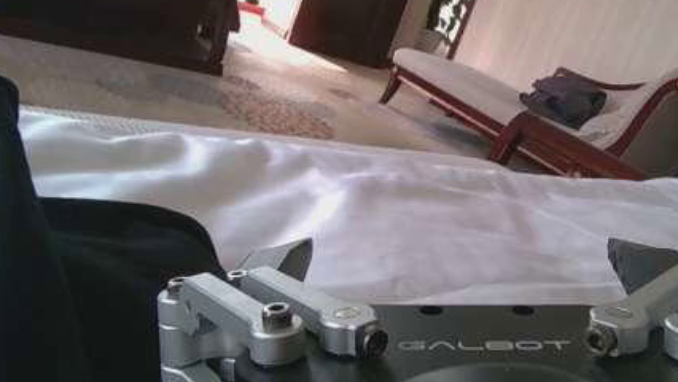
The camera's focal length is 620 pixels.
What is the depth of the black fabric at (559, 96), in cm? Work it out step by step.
Physical size ≈ 37.2 cm
Opposite edges: (534, 87), (598, 112)
Apparent size = √((598 − 534)² + (112 − 87)²) = 69 px
Distance = focal length × physical size ÷ apparent size = 620 × 37.2 ÷ 69 = 334.3 cm
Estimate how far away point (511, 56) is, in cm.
428.0
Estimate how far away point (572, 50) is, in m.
3.959
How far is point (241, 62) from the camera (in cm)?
357.7
